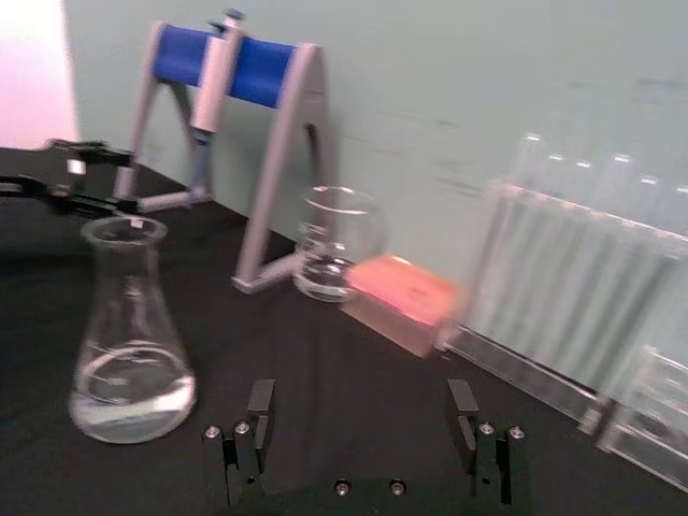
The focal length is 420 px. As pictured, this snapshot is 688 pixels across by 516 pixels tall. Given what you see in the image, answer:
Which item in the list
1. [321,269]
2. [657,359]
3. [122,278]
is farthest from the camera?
[321,269]

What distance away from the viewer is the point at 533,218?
1.366ft

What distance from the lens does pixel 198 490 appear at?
0.27 meters

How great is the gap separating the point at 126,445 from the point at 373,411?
0.615 ft

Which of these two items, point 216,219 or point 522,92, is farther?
point 216,219

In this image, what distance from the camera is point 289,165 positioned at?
0.61 m

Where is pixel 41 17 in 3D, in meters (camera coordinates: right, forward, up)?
(-0.633, 0.887, 0.508)

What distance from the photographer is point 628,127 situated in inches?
13.94

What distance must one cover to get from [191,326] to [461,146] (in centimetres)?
33.5

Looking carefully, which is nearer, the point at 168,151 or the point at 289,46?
the point at 289,46

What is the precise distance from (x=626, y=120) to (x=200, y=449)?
427 mm

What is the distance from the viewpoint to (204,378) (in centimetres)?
35.9

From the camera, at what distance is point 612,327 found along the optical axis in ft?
1.29

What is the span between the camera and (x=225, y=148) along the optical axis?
69.5 cm

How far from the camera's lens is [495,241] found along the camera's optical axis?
446mm

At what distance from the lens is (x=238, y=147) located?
26.51 inches

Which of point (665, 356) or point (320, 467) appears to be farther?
point (665, 356)

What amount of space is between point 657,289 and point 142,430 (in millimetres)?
429

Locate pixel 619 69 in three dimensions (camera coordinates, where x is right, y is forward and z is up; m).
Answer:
(0.231, 0.348, 0.157)

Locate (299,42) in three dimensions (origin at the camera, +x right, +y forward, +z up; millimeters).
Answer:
(-55, 548, 281)

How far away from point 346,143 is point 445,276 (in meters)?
0.21

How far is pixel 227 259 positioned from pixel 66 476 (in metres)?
0.32

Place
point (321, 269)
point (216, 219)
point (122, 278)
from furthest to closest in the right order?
point (216, 219), point (321, 269), point (122, 278)
